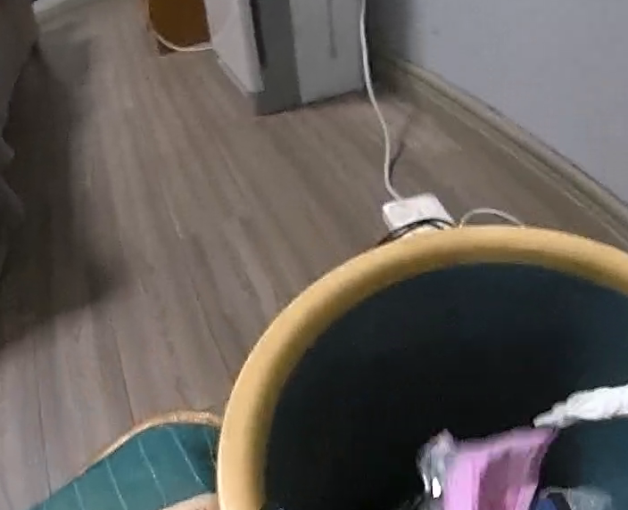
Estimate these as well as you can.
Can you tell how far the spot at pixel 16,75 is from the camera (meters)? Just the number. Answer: 1.361
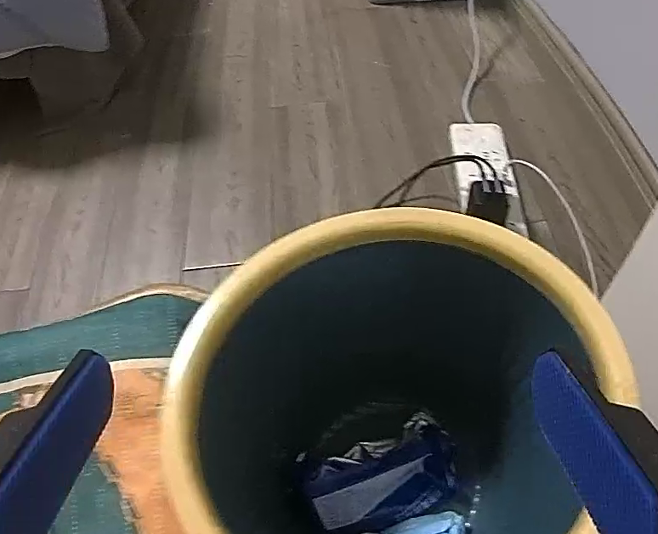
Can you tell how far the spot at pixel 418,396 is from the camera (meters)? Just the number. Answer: 0.481
